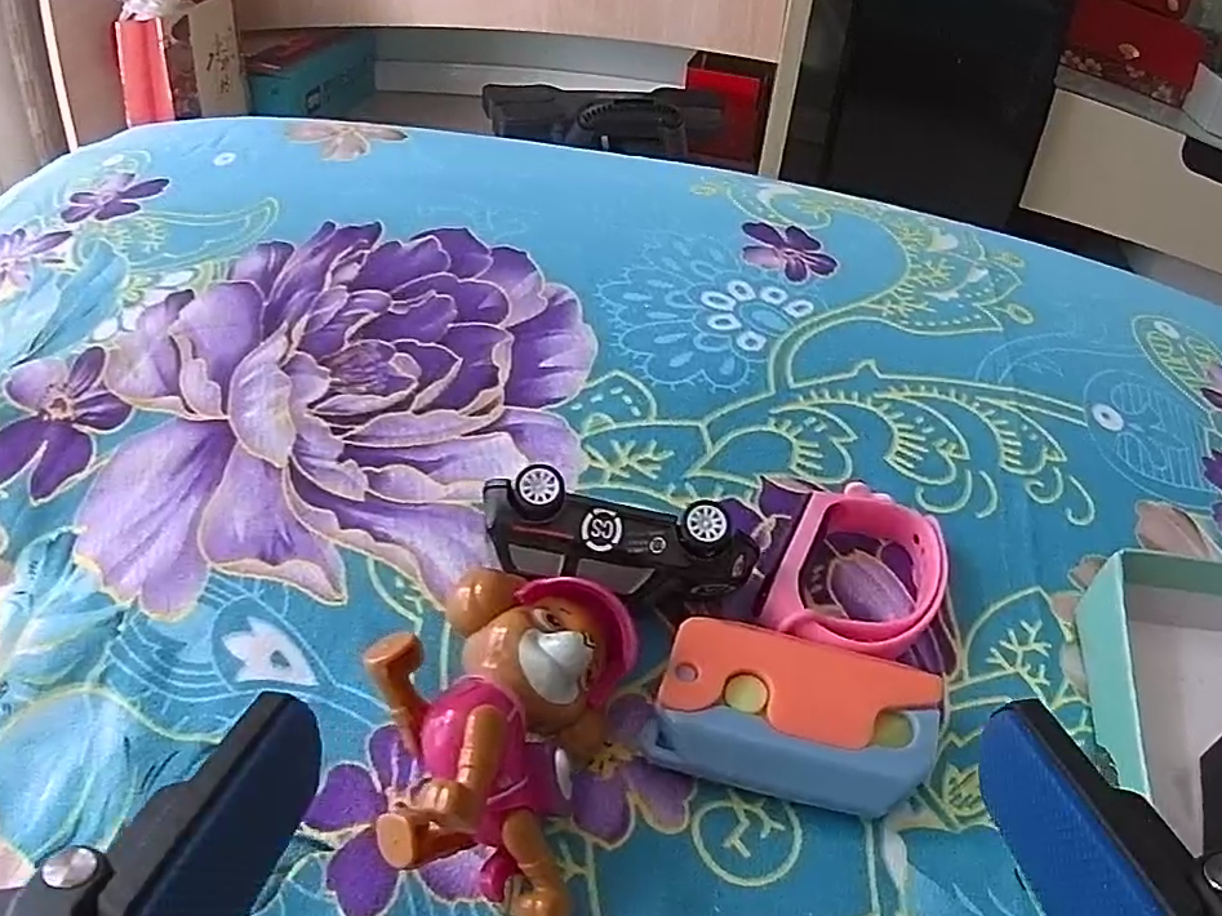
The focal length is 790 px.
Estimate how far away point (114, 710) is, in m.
0.168
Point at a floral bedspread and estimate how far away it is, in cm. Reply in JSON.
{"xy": [187, 422], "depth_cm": 24.2}
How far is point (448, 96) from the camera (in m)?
1.551
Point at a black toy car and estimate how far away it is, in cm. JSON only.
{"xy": [667, 561], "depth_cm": 19.6}
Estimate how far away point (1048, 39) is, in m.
0.959
